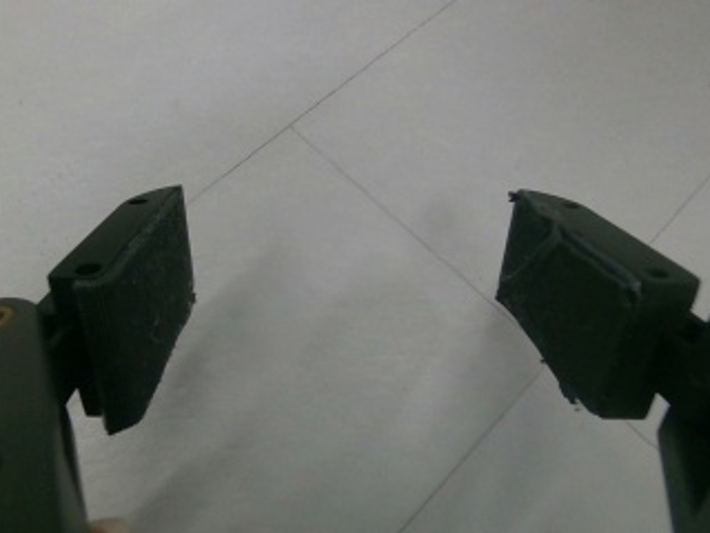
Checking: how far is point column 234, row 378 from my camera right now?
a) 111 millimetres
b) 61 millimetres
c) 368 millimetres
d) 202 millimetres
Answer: a)
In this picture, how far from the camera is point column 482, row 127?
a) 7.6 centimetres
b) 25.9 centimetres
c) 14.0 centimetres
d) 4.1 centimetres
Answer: c)
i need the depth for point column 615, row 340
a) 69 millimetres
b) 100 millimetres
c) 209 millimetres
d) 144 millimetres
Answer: a)
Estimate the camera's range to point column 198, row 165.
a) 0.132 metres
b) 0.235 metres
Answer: a)
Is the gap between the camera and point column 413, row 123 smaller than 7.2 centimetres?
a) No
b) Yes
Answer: a)
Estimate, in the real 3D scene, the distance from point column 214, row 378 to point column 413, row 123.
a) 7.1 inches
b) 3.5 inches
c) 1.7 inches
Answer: b)
